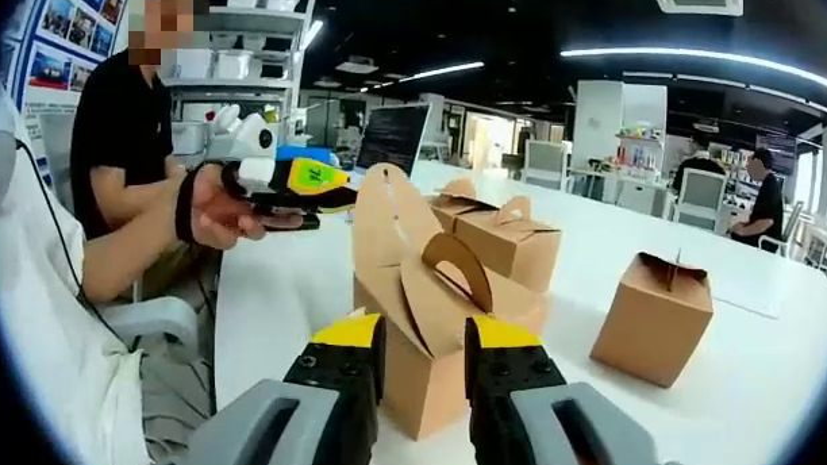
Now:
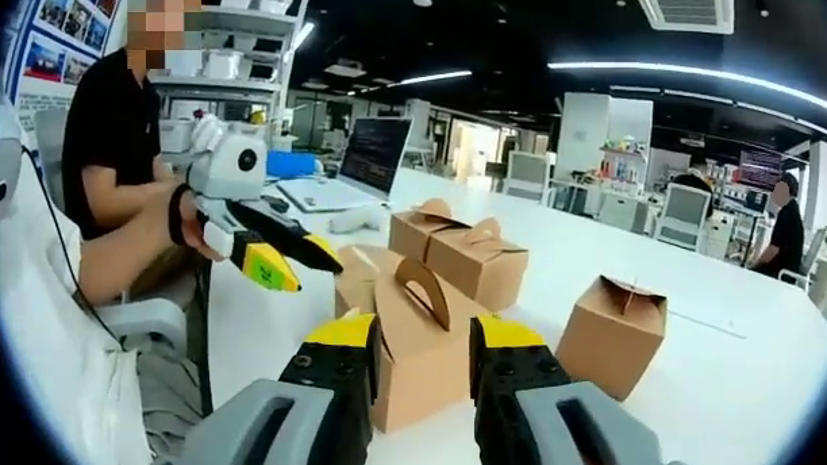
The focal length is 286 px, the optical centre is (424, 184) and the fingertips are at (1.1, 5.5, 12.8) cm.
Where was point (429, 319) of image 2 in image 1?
[467, 303]
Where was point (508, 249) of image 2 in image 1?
[540, 229]
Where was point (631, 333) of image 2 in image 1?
[680, 310]
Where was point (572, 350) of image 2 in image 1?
[615, 333]
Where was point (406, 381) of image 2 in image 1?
[444, 378]
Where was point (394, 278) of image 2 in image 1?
[422, 260]
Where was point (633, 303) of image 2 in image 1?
[677, 279]
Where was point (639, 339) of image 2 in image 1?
[689, 316]
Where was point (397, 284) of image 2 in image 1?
[426, 267]
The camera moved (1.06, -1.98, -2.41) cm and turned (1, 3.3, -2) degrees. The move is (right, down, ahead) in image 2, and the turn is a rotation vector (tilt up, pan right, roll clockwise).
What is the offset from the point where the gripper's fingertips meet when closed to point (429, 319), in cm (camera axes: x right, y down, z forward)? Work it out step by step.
Match in image 1: (467, 303)
Lens distortion: too large to triangulate
Estimated depth ~ 17.4 cm
Right of the camera ~ 0.3 cm
Down from the camera ~ 9.0 cm
Offset = (right, down, depth) - fingertips = (0.3, 9.0, 17.4) - (1.1, 5.5, 12.8) = (-0.8, 3.5, 4.6) cm
Between the fingers? no
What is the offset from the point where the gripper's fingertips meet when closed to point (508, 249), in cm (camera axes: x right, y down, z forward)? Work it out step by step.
Match in image 1: (540, 229)
Lens distortion: too large to triangulate
Estimated depth ~ 33.7 cm
Right of the camera ~ 10.4 cm
Down from the camera ~ 8.1 cm
Offset = (right, down, depth) - fingertips = (10.4, 8.1, 33.7) - (1.1, 5.5, 12.8) = (9.3, 2.6, 20.9) cm
Between the fingers? no
